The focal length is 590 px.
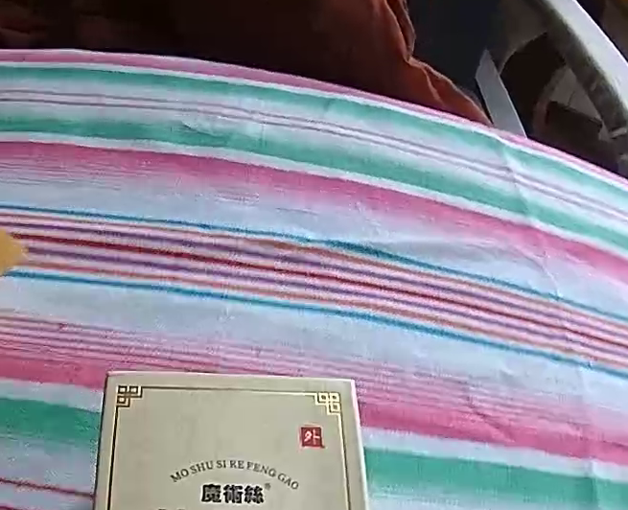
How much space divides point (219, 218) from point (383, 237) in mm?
63

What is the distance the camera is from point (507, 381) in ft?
0.649

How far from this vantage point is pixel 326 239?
0.223m

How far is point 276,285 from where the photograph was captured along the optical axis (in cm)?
20.2

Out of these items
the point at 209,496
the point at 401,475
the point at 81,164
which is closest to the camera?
the point at 209,496

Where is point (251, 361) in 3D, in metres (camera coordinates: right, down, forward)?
(-0.019, 0.033, 0.179)

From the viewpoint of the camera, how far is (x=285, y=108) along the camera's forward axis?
27.8cm

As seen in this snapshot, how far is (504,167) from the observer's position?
0.290 m

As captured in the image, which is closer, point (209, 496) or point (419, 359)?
point (209, 496)

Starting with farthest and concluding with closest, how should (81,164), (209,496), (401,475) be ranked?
1. (81,164)
2. (401,475)
3. (209,496)

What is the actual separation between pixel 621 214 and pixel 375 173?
0.147 meters

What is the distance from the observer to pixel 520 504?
16.7cm

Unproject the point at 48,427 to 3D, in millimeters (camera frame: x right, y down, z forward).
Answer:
(-75, 46, 148)

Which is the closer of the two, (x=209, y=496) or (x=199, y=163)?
(x=209, y=496)

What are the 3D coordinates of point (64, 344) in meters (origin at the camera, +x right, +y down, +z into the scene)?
(-0.076, 0.025, 0.168)

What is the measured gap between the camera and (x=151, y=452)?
0.345ft

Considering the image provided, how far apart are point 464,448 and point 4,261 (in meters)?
0.149

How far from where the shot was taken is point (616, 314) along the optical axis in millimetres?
240

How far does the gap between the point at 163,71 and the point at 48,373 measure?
7.03 inches

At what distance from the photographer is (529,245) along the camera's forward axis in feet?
0.825

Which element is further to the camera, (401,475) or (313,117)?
(313,117)

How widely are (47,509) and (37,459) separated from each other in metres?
0.015

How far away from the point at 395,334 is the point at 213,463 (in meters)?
0.106
